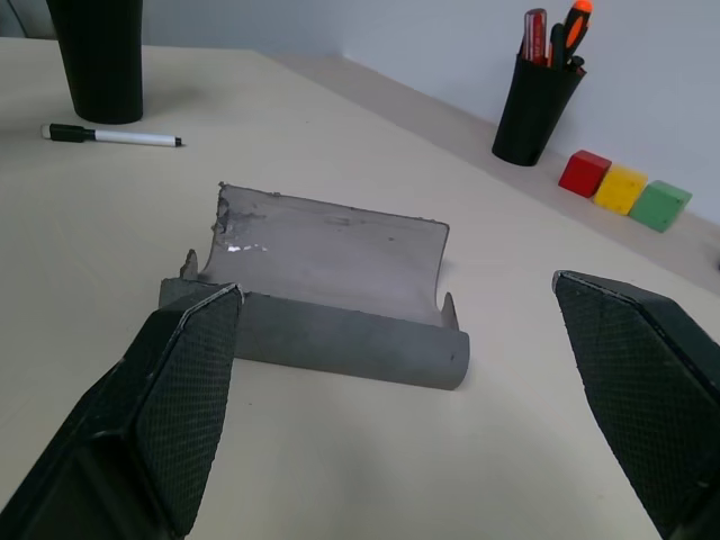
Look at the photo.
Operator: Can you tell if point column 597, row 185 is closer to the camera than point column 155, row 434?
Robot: no
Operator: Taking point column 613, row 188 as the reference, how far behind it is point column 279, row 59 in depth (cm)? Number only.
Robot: 26.8
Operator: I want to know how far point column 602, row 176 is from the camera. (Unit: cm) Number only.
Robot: 51.3
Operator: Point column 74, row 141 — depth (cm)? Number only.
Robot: 38.0
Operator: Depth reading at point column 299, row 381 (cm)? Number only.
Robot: 22.4
